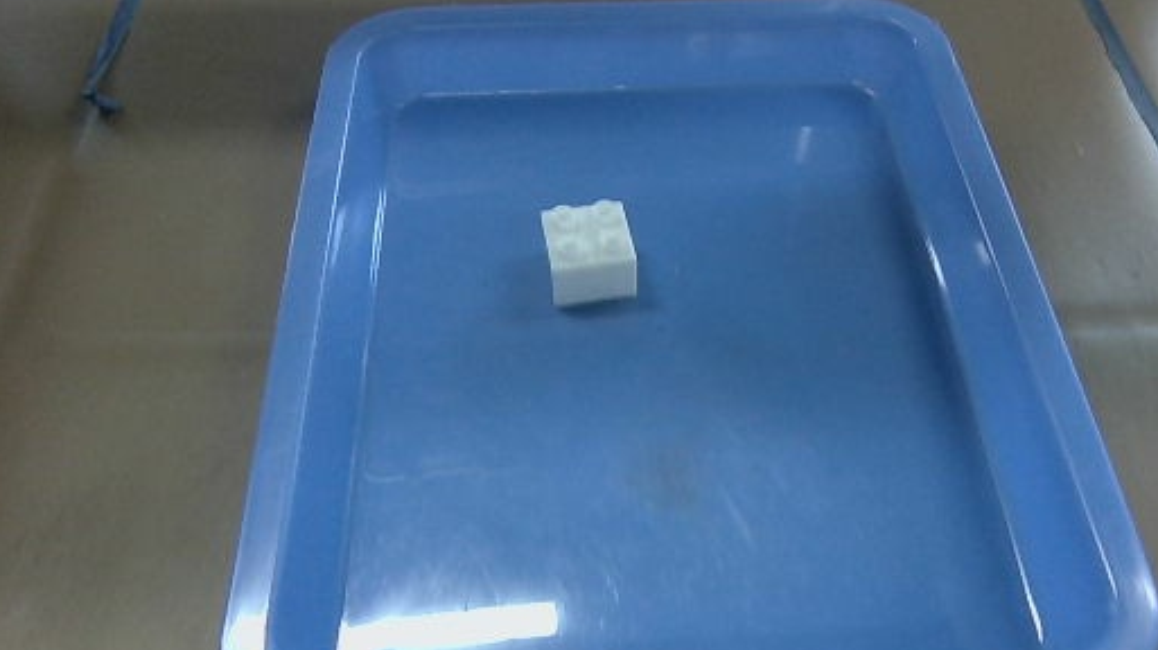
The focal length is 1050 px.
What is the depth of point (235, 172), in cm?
44.7
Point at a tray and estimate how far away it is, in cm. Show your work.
Position in the image: (797, 484)
Endpoints: (268, 390), (1063, 346)
Span in the image = sqrt((1063 - 268)^2 + (390 - 346)^2) = 796 px
True span: about 26.1 cm
Distance = focal length * true span / span in the image = 1050 * 26.1 / 796 = 34.4 cm
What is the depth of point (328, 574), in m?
0.329
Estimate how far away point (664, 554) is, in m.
0.338
